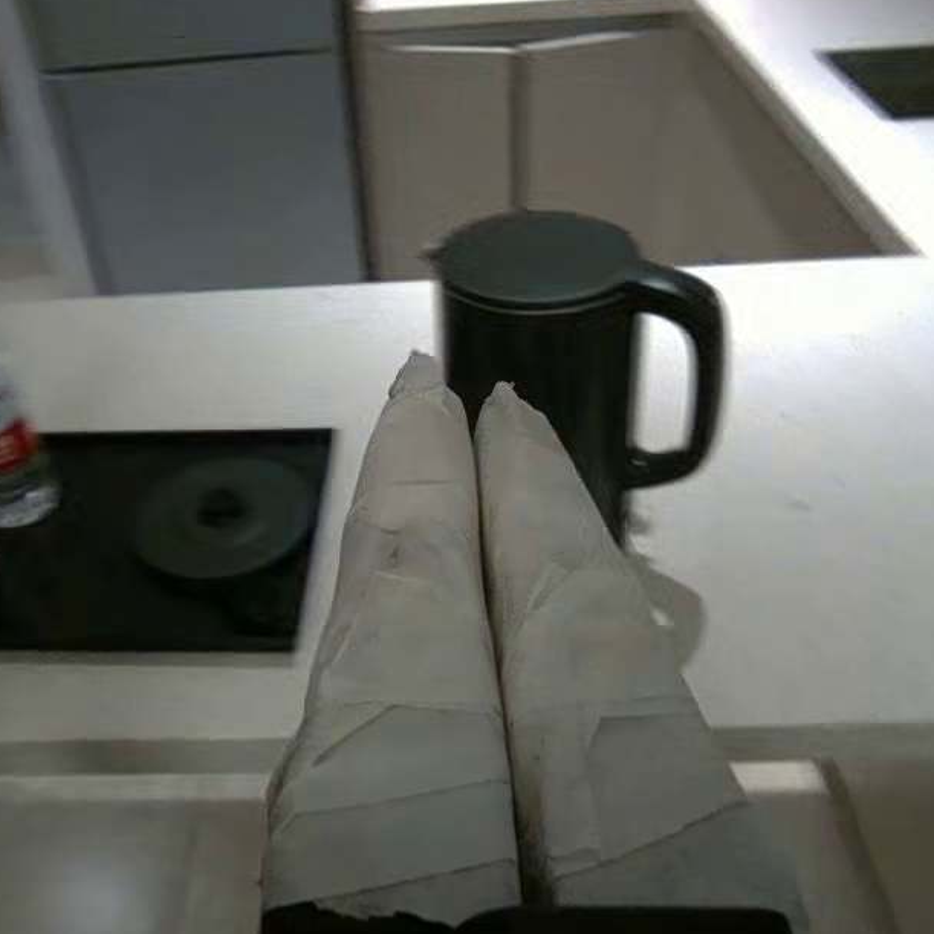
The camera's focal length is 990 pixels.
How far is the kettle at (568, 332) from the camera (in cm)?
62.5
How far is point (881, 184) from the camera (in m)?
1.14
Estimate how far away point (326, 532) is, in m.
0.74
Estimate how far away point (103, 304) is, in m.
1.09
